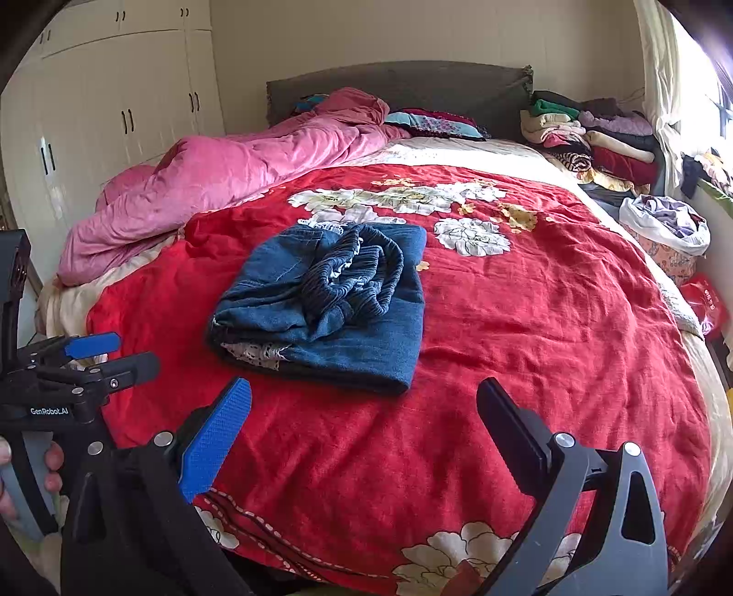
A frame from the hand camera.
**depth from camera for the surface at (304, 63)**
about 176.4 cm

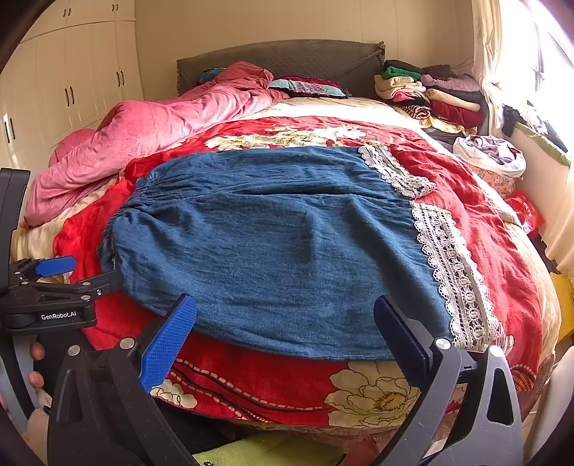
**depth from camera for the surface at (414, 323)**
about 7.7 cm

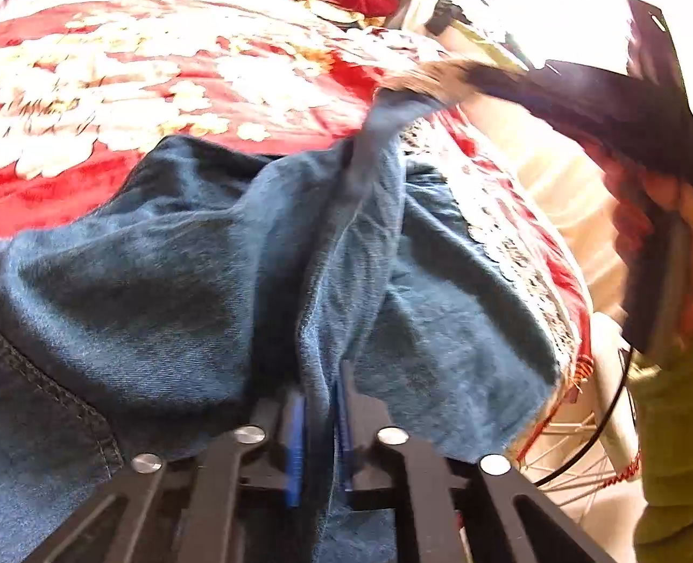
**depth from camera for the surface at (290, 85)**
about 28.5 cm

